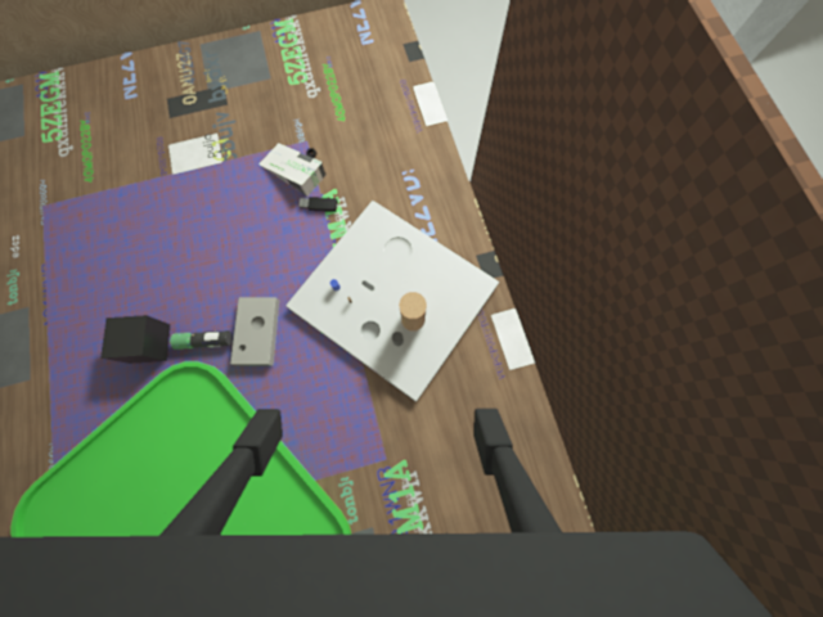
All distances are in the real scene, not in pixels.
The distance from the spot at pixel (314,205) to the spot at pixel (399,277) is 15.2 cm.
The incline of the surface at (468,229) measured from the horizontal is 0 deg.
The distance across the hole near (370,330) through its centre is 2.4 cm.
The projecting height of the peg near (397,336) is 2.4 cm.
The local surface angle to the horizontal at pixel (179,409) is 0 deg.
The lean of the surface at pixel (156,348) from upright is 0 deg.
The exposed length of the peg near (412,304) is 6.3 cm.
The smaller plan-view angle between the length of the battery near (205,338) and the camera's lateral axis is 4 deg.
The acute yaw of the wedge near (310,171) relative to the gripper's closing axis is 36 deg.
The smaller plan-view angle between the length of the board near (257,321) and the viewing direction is 3 deg.
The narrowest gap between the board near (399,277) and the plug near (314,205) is 3.4 cm.
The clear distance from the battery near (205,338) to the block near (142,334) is 1.1 cm.
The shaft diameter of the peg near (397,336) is 1.3 cm.
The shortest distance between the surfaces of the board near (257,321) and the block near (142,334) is 8.4 cm.
